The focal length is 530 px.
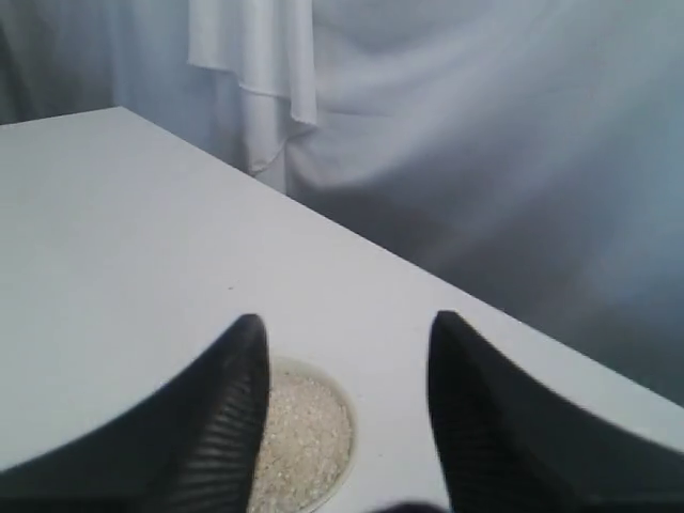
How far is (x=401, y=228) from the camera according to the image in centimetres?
85.9

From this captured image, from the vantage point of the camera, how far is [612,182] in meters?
0.645

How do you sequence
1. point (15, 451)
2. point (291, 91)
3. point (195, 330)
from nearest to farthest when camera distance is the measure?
point (15, 451), point (195, 330), point (291, 91)

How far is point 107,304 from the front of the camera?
1.648 feet

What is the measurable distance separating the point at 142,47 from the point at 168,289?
71.6 cm

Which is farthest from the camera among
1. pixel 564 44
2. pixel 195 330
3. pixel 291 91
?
pixel 291 91

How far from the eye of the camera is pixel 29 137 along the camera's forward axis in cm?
82.9

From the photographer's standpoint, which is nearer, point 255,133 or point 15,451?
point 15,451

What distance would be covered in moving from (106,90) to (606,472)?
130.3 centimetres

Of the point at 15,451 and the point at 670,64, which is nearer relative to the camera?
the point at 15,451

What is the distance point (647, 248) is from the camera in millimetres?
649

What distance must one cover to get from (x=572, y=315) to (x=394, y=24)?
47.9 cm

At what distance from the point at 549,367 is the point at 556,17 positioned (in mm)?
410

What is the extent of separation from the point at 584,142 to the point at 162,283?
51.9cm

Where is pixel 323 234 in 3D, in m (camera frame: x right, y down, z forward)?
(-0.022, 0.001, 0.631)

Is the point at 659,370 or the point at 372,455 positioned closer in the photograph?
the point at 372,455

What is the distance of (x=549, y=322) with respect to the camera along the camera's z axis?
0.763 metres

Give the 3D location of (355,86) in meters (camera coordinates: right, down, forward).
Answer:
(0.022, -0.232, 0.825)

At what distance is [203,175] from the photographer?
2.458 ft

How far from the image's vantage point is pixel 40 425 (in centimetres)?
38.6

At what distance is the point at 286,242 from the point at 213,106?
1.628ft

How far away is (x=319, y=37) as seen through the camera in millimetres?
829

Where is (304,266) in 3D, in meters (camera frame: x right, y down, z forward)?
(-0.041, 0.035, 0.572)
